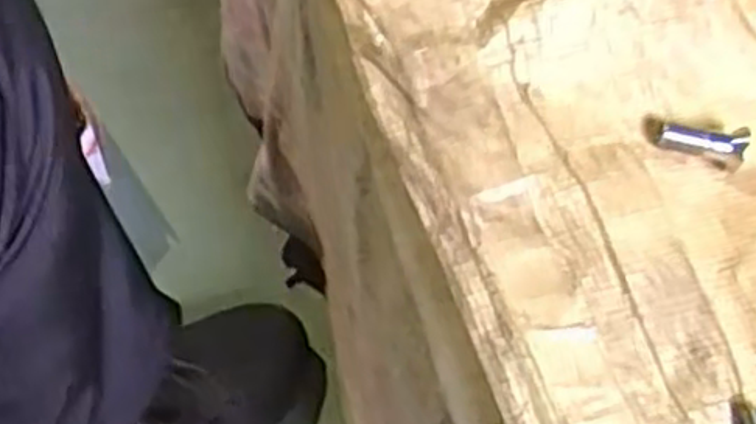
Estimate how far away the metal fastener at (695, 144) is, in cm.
41.0
